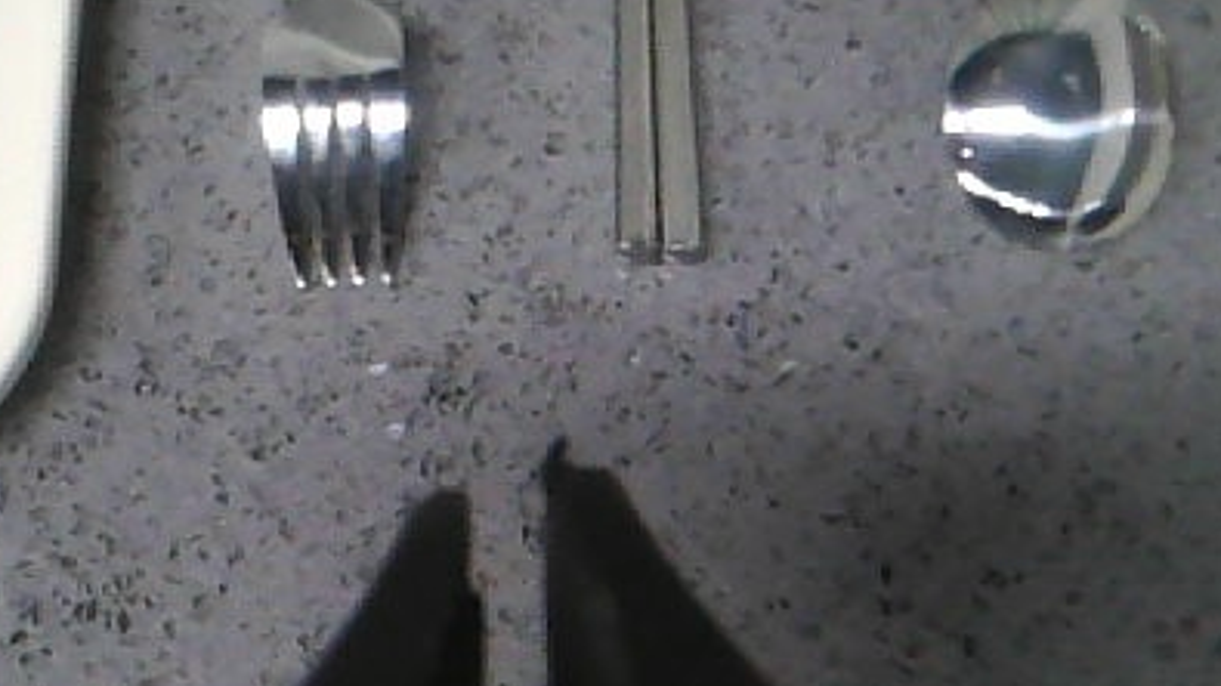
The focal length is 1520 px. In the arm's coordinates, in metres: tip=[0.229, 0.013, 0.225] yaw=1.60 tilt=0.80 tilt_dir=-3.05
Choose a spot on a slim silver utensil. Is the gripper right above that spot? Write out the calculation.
Slim silver utensil: pixel (335, 97)
Spot straight below the gripper: (526, 595)
Offset right in the picture ≈ -0.037 m
Offset up in the picture ≈ 0.098 m
Picture right, in the arm's axes = (cos(yaw), sin(yaw)) = (cos(1.60), sin(1.60)) = (-0.029, 1.000)
Picture up, in the arm's axes = (-sin(yaw), cos(yaw)) = (-1.000, -0.029)
Move = offset right × picture right + offset up × picture up = -0.037 × (-0.029, 1.000) + 0.098 × (-1.000, -0.029) = (-0.097, -0.040) m
Target = tip + move = (0.229, 0.013) + (-0.097, -0.040) = (0.132, -0.027) m
Distance to move = √((-0.097)² + (-0.040)²) = 0.105 m
Lined up (within 0.02 m)? 0.105 ≥ 0.02, so no
